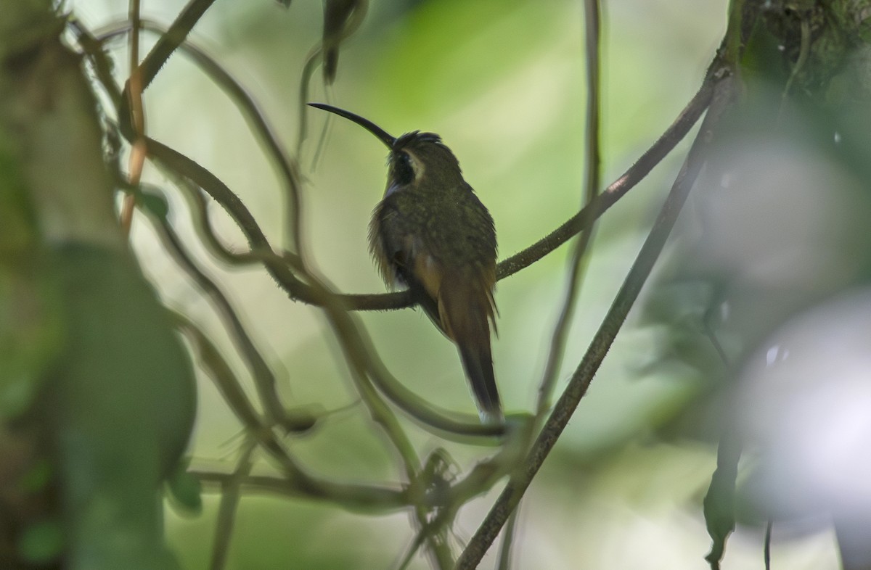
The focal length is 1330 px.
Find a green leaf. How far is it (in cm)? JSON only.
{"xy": [184, 491], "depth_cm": 43.3}
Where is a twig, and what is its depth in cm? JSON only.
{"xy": [317, 491], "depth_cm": 51.5}
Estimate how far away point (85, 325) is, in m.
0.40
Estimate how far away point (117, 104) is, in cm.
51.7
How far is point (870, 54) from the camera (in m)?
0.61
